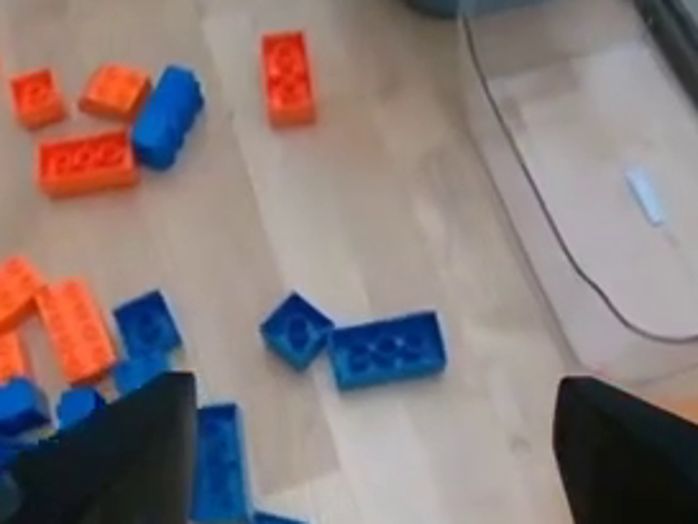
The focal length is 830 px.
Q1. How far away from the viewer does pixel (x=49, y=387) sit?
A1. In this image, the depth of pixel (x=49, y=387) is roughly 495mm.

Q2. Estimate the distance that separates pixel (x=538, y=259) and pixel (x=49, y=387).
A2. Pixel (x=538, y=259) and pixel (x=49, y=387) are 309mm apart.

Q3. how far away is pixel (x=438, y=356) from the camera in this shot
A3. The image puts pixel (x=438, y=356) at a depth of 483mm.

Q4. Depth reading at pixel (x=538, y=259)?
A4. From the viewpoint of this photo, pixel (x=538, y=259) is 523mm away.

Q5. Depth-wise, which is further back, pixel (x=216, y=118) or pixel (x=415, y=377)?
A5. Ranking pixel (x=216, y=118) and pixel (x=415, y=377) by depth, the farther comes out as pixel (x=216, y=118).

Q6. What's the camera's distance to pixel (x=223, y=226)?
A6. The image puts pixel (x=223, y=226) at a depth of 540mm.

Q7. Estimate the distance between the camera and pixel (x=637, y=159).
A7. The estimated depth of pixel (x=637, y=159) from the camera is 552mm.

